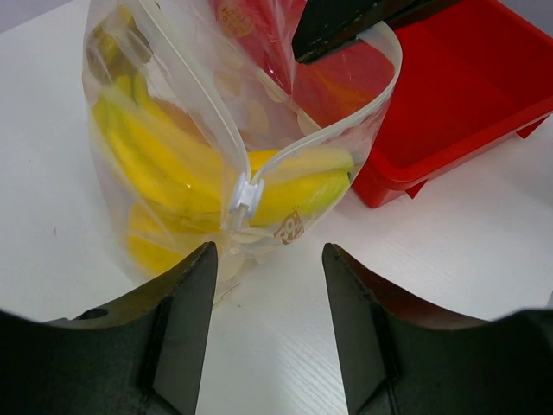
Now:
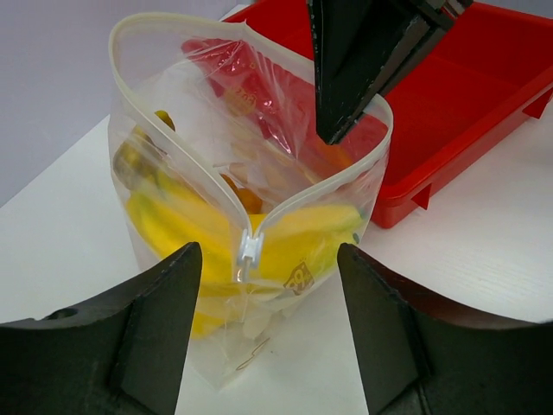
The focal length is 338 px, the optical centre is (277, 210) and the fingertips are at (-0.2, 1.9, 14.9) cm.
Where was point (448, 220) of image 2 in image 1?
[428, 215]
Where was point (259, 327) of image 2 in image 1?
[232, 270]
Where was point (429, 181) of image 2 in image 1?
[425, 177]
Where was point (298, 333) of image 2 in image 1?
[268, 286]
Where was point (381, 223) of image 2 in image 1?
[368, 201]
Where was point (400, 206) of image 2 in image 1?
[396, 191]
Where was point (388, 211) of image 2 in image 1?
[382, 192]
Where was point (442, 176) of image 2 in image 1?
[437, 173]
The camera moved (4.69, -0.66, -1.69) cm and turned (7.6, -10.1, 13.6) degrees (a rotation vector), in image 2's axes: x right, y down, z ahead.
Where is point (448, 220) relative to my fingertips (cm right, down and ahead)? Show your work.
In image 1: (428, 215)
Lens distortion: small
Without the rotation = (428, 215) rotated by (-7.6, 10.1, -13.6) degrees = (509, 215)
Shift in x = 509 - 448 = 61 px
Pixels from centre = 509 - 277 = 232 px
Depth = (focal length · move right - pixels from centre · move ahead) / shift = (338 · 4.69 - 232 · (-1.69)) / 61 = (1585.22 - (-392.08)) / 61 = 1977.3 / 61 = 32.4 cm
Right of the camera ≈ 16.5 cm
Down from the camera ≈ 1.0 cm
From the fingertips = (right, down, depth) - fingertips = (16.5, 1.0, 32.4) - (-0.2, 1.9, 14.9) = (16.7, -0.9, 17.5) cm
Between the fingers? no
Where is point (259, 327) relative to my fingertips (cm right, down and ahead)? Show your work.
In image 1: (232, 270)
Lens distortion: small
Without the rotation = (232, 270) rotated by (-7.6, 10.1, -13.6) degrees = (312, 319)
Shift in x = 312 - 259 = 53 px
Pixels from centre = 312 - 277 = 35 px
Depth = (focal length · move right - pixels from centre · move ahead) / shift = (338 · 4.69 - 35 · (-1.69)) / 53 = (1585.22 - (-59.15)) / 53 = 1644.37 / 53 = 31.0 cm
Right of the camera = (x - centre x) · depth / focal length = (259 - 277) · 31.0 / 338 = -1.7 cm
Down from the camera = (y - centre y) · depth / focal length = (327 - 210) · 31.0 / 338 = 10.7 cm
From the fingertips = (right, down, depth) - fingertips = (-1.7, 10.7, 31.0) - (-0.2, 1.9, 14.9) = (-1.5, 8.8, 16.1) cm
Between the fingers? no
